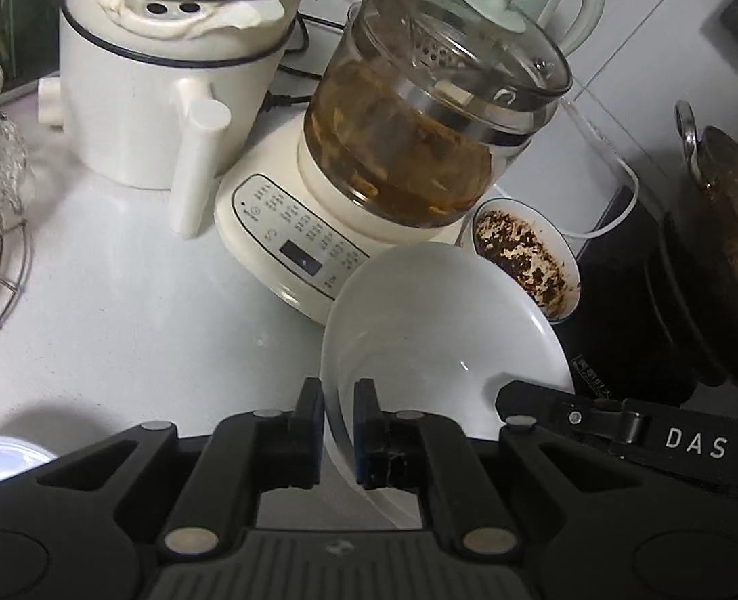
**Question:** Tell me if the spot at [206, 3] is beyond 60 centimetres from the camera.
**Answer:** No.

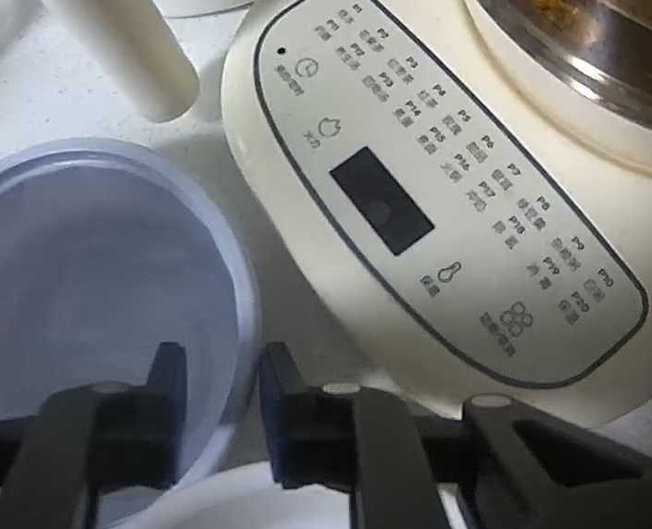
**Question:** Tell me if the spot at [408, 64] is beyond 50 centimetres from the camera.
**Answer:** No.

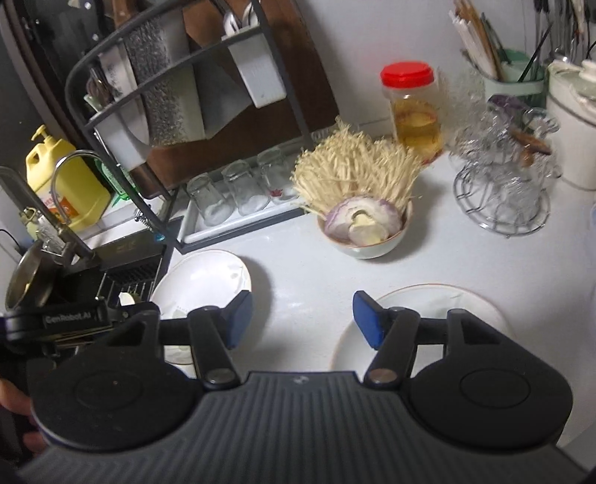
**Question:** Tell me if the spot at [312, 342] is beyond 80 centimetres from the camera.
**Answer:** No.

